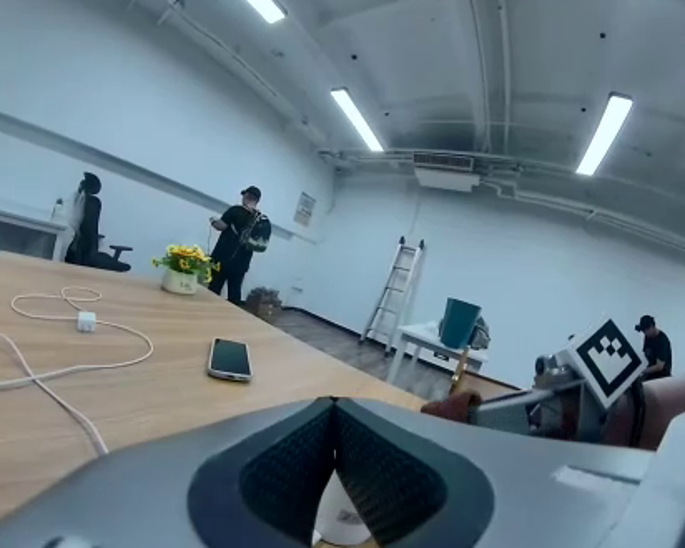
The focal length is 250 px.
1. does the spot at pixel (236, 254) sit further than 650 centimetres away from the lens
no
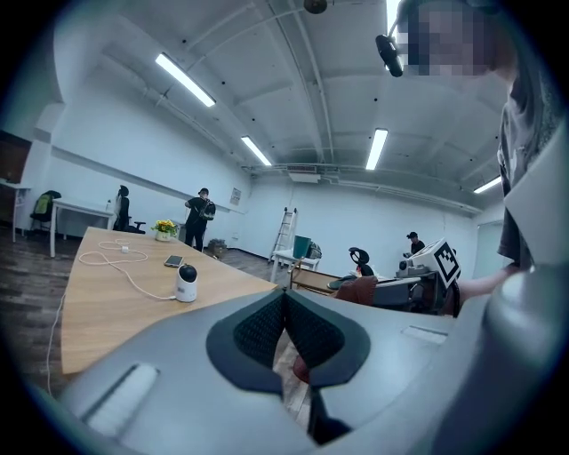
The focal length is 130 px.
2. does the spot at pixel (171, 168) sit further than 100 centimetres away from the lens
yes
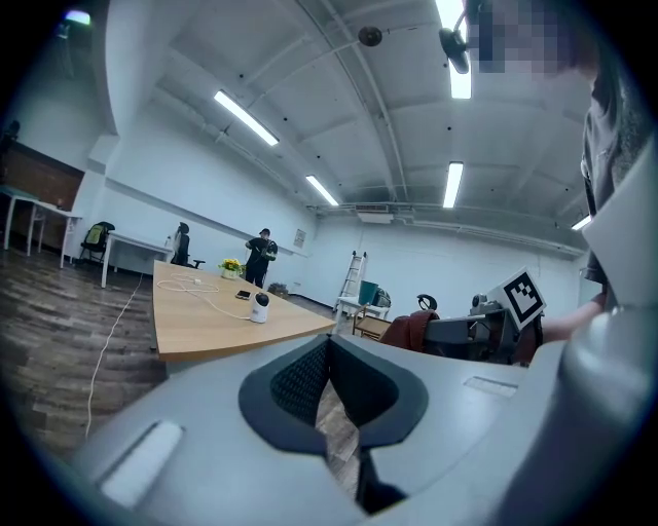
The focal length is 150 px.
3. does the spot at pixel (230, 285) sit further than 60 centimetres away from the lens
yes
